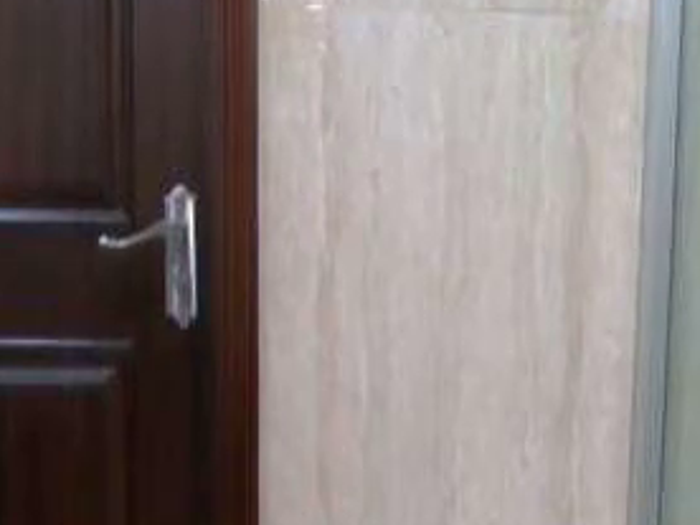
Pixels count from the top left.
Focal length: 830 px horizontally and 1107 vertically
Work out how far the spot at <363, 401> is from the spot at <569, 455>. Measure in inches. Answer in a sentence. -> From the spot at <363, 401> to the spot at <569, 455> it is 10.6 in.
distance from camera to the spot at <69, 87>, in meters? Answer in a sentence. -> In this image, the depth of the spot at <69, 87> is roughly 1.129 m.
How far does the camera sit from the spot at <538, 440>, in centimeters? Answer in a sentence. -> In this image, the depth of the spot at <538, 440> is roughly 104.2 cm.
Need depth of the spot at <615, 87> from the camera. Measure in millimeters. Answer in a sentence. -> The distance from the camera to the spot at <615, 87> is 1056 mm.
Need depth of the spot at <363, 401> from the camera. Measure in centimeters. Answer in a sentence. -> The camera sees the spot at <363, 401> at a depth of 103.8 cm.
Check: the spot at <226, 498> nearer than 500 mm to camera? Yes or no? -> No.
